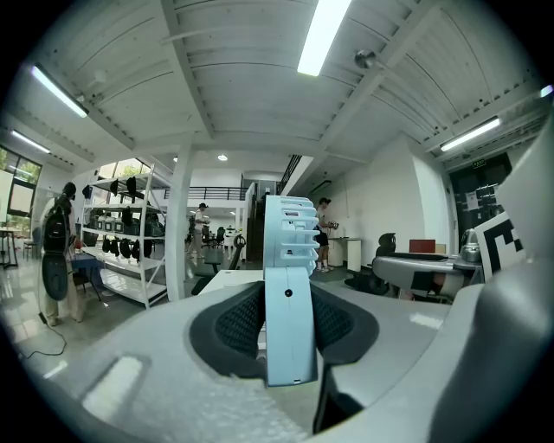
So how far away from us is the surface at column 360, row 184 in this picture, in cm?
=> 275.4 centimeters
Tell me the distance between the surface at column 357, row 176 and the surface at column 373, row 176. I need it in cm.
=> 49.0 centimeters
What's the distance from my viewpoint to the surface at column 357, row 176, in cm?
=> 281.3 centimeters
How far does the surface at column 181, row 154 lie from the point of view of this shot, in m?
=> 1.736 meters
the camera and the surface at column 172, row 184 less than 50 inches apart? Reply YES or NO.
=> NO
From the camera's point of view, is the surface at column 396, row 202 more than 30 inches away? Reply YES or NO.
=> YES
